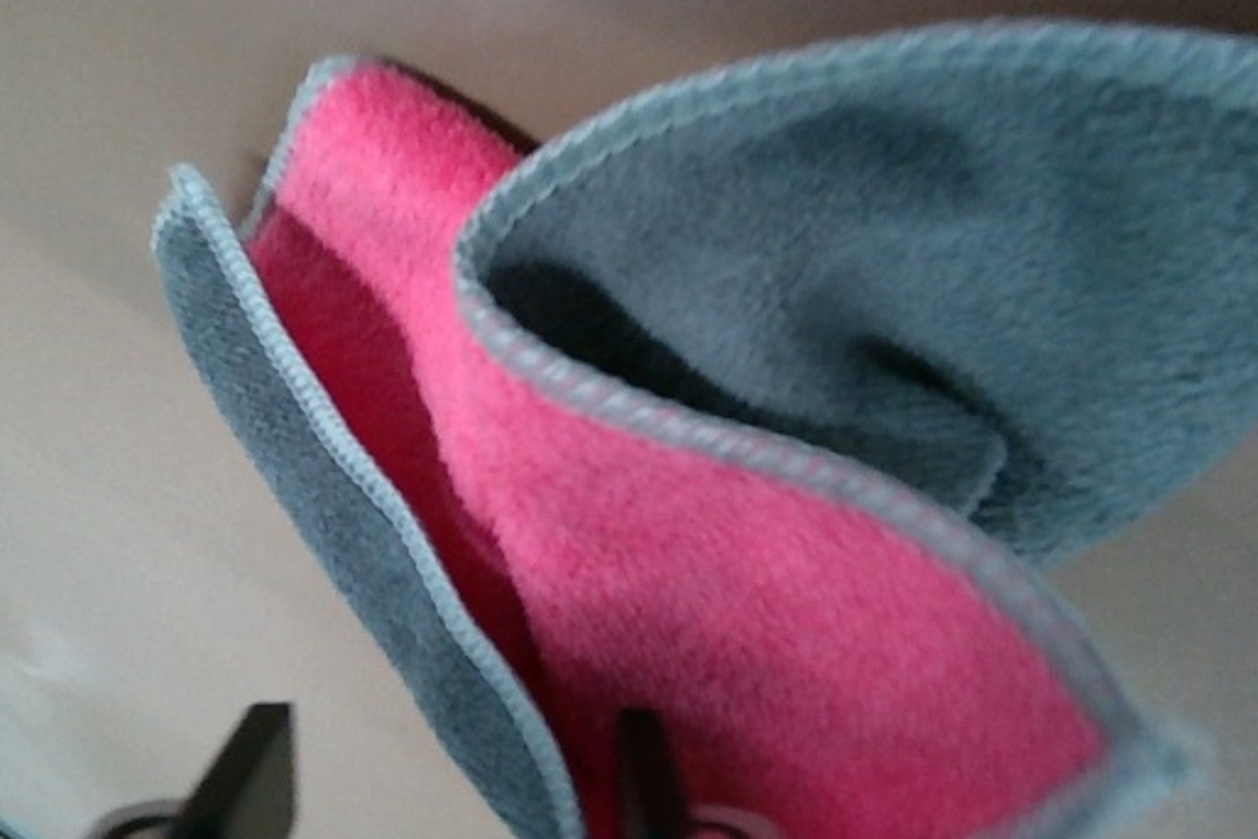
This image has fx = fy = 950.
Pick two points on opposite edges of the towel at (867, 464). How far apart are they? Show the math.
Real span: about 14.7 cm
Edges: (277, 494), (1228, 447)
Apparent span = sqrt((1228 - 277)^2 + (494 - 447)^2) = 952 px
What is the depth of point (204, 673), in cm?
35.8
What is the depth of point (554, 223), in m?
0.131
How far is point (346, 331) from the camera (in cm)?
16.0
